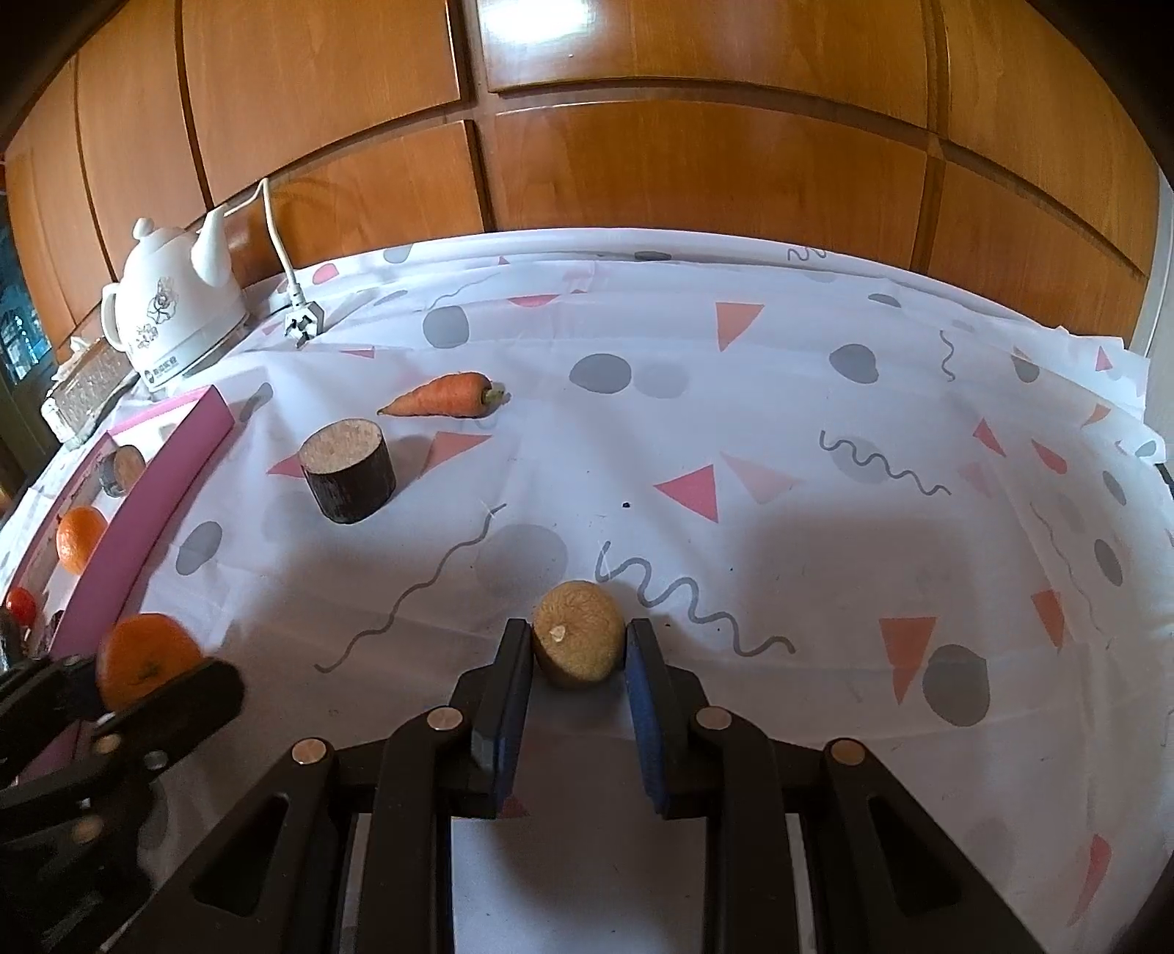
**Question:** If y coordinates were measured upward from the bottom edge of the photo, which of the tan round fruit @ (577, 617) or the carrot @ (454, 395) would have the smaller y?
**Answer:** The tan round fruit

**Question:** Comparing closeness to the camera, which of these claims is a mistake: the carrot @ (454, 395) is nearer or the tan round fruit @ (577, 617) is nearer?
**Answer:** The carrot is nearer

